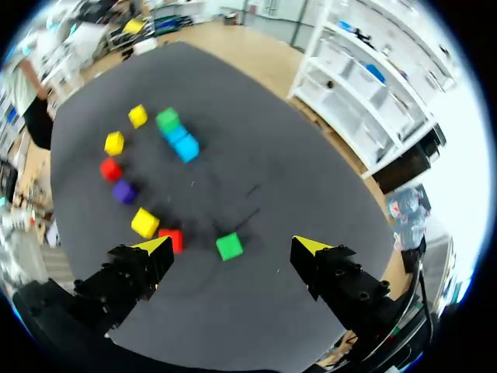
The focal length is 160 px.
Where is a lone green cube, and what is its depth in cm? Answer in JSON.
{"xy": [229, 245], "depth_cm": 22.1}
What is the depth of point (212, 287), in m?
0.22
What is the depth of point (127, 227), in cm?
23.2
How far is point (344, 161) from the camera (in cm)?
35.7
